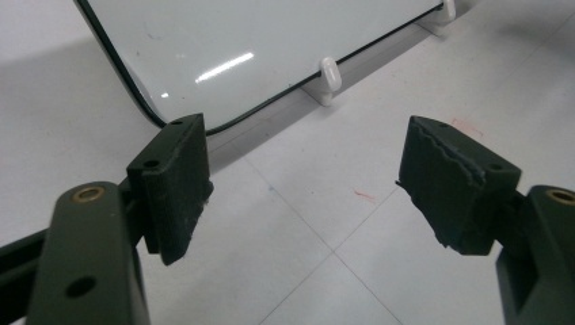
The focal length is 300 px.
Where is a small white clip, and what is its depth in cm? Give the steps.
Location: (324, 84)
Endpoints: (314, 97), (337, 67)
Size in pixels = √((337 − 314)² + (97 − 67)²) = 38 px
Actual size ≈ 2.8 cm
Depth = focal length × actual size / size in pixels = 300 × 2.8 / 38 = 22.1 cm
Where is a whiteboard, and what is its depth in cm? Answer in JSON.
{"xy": [214, 54], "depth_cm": 15.2}
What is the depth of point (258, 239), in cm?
15.7
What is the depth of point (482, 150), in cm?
8.3
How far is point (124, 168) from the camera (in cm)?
16.9
